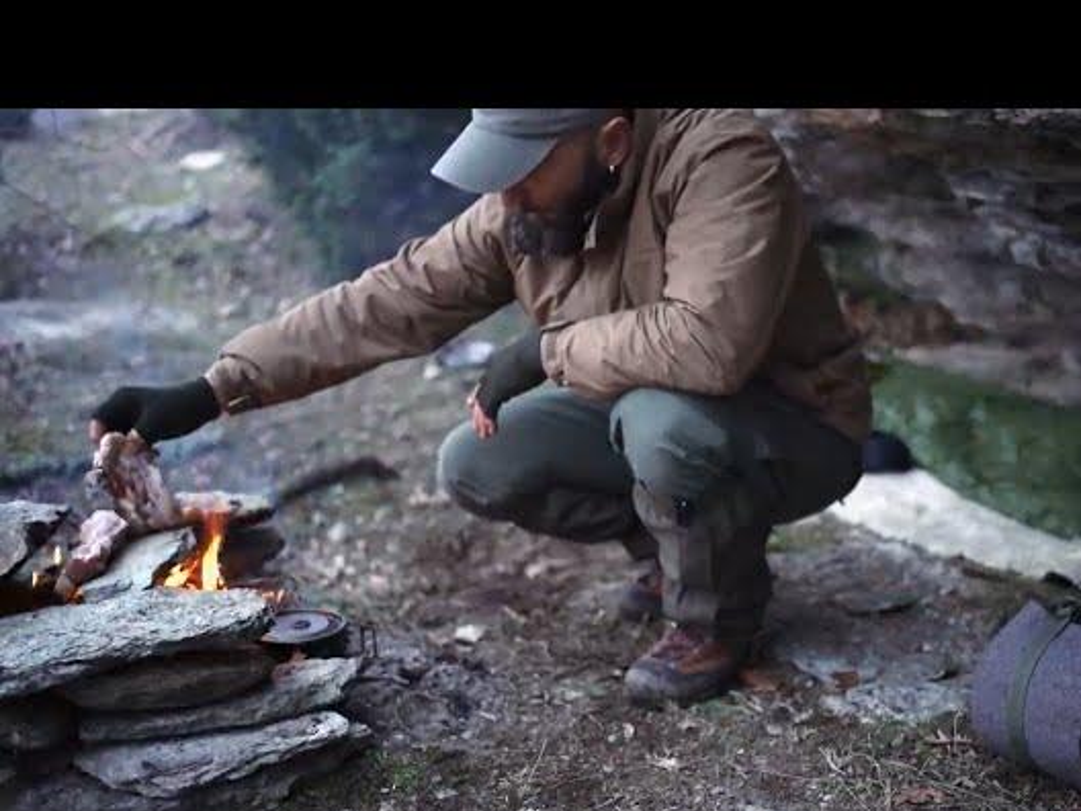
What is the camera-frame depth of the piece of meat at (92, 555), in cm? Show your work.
Opposite edges: (118, 513), (56, 594)
Real size across the view ≈ 29.9 cm
Size in the image = √((118 − 56)² + (594 − 513)²) = 102 px
Focal length ≈ 1410 px
Distance = focal length × real size ÷ size in the image = 1410 × 29.9 ÷ 102 = 413.3 cm
